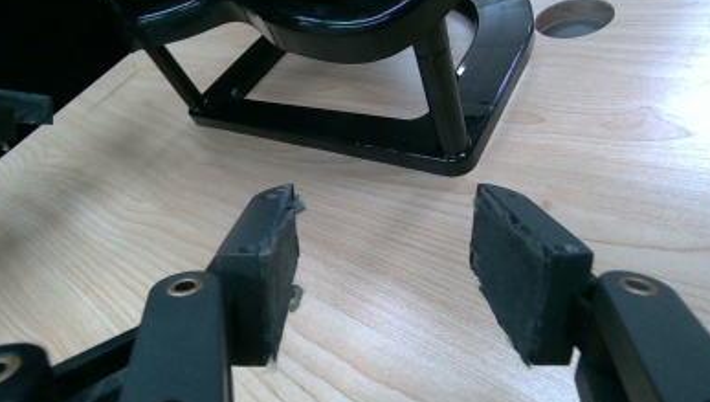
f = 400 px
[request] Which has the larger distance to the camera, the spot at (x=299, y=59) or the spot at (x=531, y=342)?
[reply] The spot at (x=299, y=59).
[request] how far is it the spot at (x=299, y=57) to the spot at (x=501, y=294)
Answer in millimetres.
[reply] 339 millimetres.
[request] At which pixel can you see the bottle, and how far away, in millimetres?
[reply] I can't spot any bottle.
